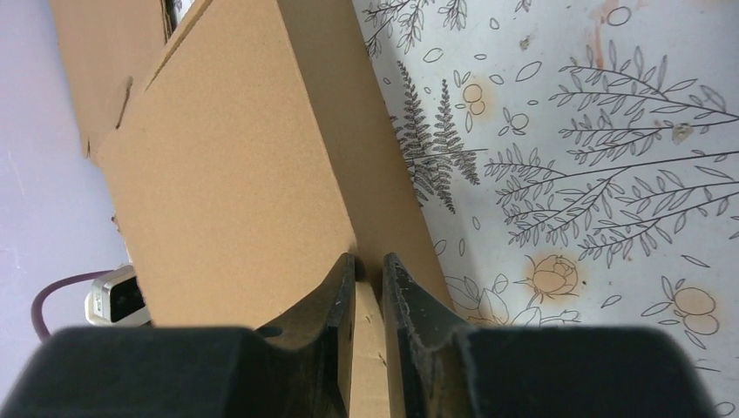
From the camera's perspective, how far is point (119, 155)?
0.286m

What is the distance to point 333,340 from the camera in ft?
0.214

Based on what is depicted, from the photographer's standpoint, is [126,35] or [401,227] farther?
[126,35]

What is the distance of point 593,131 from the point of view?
133mm

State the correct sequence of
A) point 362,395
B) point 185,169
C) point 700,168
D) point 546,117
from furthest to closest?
point 185,169 > point 362,395 > point 546,117 > point 700,168

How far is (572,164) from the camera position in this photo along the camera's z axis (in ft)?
0.459

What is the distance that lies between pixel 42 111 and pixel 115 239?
268mm

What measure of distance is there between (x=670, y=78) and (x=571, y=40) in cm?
3.4

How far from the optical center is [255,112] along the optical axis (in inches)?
6.74

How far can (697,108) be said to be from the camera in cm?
11.2

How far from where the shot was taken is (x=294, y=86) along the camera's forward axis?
6.01 inches

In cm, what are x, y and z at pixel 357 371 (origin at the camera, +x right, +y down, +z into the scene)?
(-0.7, 6.8, 16.1)

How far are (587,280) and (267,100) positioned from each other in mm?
151

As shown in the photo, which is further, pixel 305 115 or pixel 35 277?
pixel 35 277

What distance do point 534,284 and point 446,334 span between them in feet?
0.343

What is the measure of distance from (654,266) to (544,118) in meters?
0.065

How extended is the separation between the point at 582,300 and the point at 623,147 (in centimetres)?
6.1

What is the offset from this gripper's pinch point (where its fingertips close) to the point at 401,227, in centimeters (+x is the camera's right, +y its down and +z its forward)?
(1.4, -1.2, 2.5)

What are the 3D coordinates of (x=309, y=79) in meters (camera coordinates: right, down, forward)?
(-0.026, -0.054, 0.153)

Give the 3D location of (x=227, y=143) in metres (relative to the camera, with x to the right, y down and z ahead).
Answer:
(-0.074, -0.036, 0.191)

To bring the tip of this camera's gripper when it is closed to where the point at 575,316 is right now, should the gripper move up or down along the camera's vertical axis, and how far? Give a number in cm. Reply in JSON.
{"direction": "down", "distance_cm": 2.4}

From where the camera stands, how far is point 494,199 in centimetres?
16.5

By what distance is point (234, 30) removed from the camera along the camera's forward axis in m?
0.168

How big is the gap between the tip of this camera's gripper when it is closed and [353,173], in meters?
0.037

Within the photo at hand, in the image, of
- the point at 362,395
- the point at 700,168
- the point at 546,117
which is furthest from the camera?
the point at 362,395

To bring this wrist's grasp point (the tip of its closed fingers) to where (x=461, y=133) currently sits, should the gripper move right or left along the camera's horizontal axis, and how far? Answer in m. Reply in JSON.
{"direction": "right", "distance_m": 0.040}

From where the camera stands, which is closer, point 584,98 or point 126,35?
point 584,98
